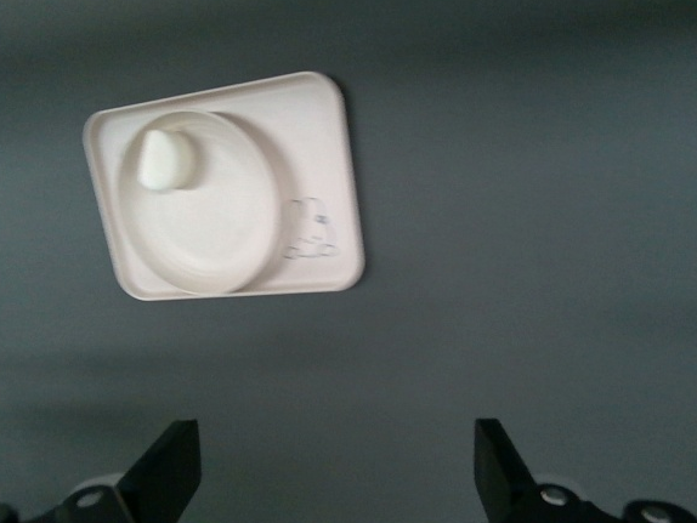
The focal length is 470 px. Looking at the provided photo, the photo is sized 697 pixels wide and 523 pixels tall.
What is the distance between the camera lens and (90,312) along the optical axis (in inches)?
23.46

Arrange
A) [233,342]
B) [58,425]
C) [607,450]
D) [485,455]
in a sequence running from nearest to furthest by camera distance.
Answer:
[485,455]
[607,450]
[233,342]
[58,425]

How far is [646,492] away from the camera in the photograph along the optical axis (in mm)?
465

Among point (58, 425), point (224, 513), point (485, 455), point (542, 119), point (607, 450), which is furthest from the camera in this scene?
point (58, 425)

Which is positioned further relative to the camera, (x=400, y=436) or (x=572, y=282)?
(x=400, y=436)

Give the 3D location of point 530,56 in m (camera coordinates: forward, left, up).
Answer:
(0.404, -0.157, 0.178)

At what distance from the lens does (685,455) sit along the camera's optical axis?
17.59 inches

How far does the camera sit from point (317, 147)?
471mm

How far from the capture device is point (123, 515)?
0.10 m

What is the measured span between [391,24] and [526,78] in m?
0.13

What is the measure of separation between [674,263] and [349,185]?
307 millimetres

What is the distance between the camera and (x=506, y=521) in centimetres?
10.0

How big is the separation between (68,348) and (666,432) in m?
0.70

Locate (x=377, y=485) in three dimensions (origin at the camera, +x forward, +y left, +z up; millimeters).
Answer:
(545, -34, -264)

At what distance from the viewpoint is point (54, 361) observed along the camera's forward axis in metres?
0.63

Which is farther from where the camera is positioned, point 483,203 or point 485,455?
point 483,203

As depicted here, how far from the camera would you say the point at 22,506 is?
0.72m

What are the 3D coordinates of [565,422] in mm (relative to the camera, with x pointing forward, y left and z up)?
(470, -222, -165)

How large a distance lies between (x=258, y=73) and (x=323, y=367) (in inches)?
12.48

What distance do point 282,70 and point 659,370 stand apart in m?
0.47

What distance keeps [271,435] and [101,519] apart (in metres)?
0.49

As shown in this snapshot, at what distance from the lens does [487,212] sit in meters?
0.44
